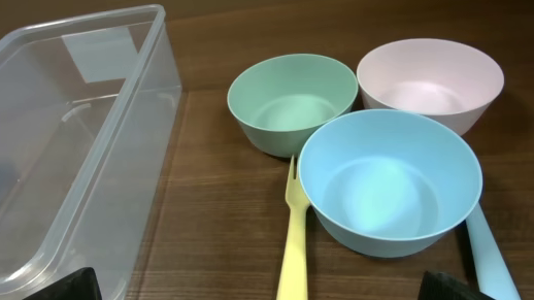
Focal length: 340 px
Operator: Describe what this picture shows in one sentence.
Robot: Three pastel bowls, a yellow fork and a light blue utensil sit on a dark wooden surface beside a clear plastic container.
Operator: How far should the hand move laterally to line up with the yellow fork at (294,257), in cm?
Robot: 1.7 centimeters right
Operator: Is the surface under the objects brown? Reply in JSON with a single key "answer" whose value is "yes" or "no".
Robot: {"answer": "yes"}
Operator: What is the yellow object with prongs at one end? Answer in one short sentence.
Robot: It is a fork.
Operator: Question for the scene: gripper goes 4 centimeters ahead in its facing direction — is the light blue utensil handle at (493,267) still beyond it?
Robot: Yes
